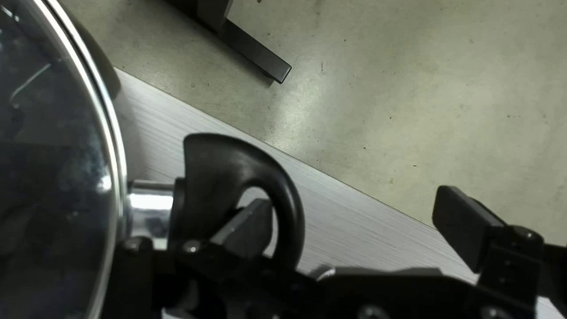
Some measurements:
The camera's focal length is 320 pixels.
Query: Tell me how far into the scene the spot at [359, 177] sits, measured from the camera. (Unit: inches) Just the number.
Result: 54.2
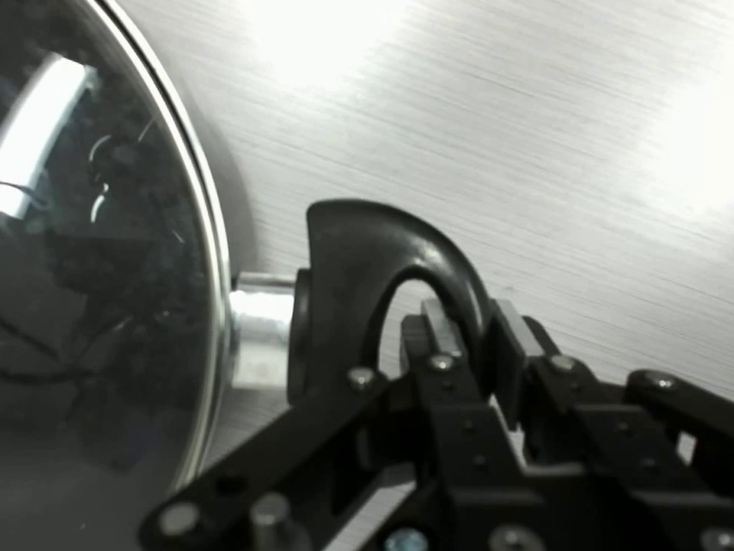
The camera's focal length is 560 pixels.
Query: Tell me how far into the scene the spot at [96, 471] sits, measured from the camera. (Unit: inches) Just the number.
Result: 9.5
